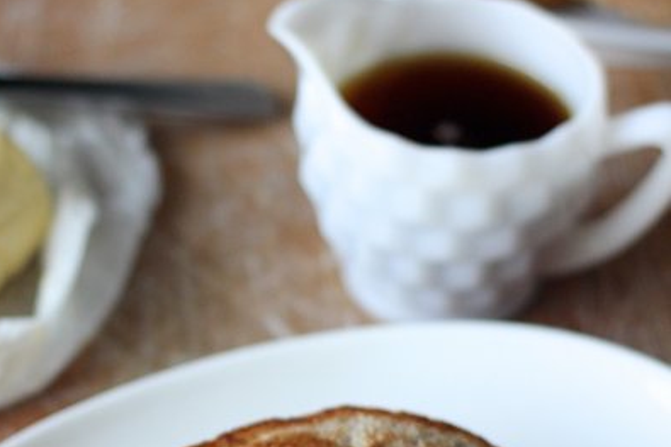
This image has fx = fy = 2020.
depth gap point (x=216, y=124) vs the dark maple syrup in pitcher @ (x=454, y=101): 89 millimeters
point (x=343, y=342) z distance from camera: 535 millimeters
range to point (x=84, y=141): 654 millimeters
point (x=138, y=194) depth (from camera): 637 millimeters
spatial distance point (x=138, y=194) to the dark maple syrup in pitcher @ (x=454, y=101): 109 millimeters
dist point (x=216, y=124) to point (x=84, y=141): 48 millimeters
